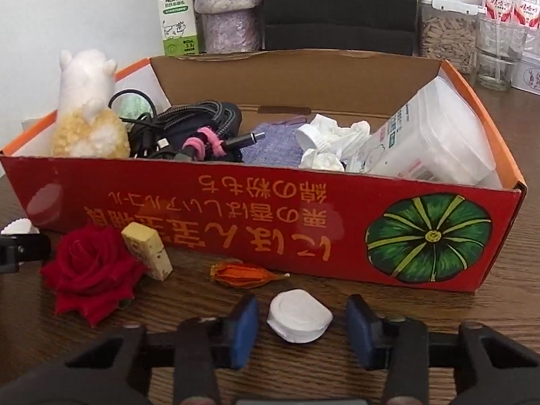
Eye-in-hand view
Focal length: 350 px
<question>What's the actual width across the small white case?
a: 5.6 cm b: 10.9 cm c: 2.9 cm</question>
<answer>c: 2.9 cm</answer>
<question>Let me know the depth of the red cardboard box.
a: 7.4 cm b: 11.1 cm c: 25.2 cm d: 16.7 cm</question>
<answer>d: 16.7 cm</answer>
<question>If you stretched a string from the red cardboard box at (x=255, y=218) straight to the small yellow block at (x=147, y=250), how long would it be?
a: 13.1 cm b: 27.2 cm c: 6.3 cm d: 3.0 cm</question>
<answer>c: 6.3 cm</answer>
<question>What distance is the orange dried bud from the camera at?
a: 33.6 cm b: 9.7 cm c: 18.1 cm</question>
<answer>c: 18.1 cm</answer>
